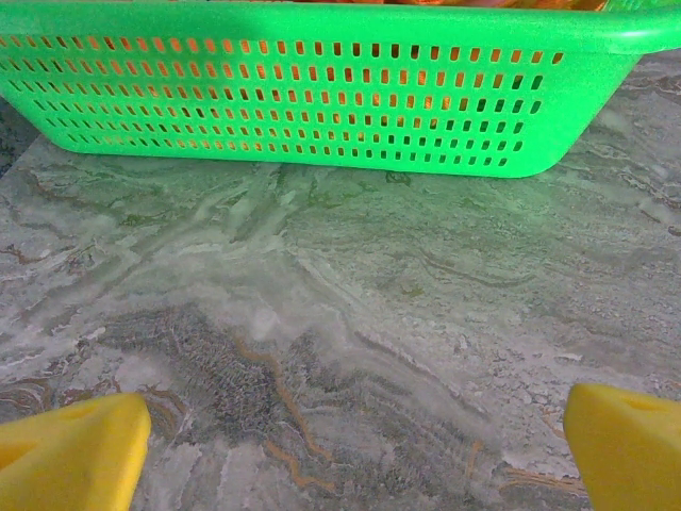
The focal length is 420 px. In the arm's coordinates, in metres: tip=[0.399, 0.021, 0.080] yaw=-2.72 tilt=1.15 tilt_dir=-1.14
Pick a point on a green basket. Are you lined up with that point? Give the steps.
Green basket: pixel (319, 96)
Where the gripper would land if it went straight down: (356, 478)
Gap right in the picture ≈ -0.013 m
Gap up in the picture ≈ 0.134 m
Picture right, in the arm's axes = (cos(yaw), sin(yaw)) = (cos(-2.72), sin(-2.72)) = (-0.912, -0.409)
Picture up, in the arm's axes = (-sin(yaw), cos(yaw)) = (0.409, -0.912)
Move = gap right × picture right + gap up × picture up = -0.013 × (-0.912, -0.409) + 0.134 × (0.409, -0.912) = (0.067, -0.117) m
Goal = tip + move = (0.399, 0.021) + (0.067, -0.117) = (0.466, -0.096) m
Distance to move = √(0.067² + (-0.117)²) = 0.135 m
Lined up (within 0.02 m)? 0.135 ≥ 0.02, so no
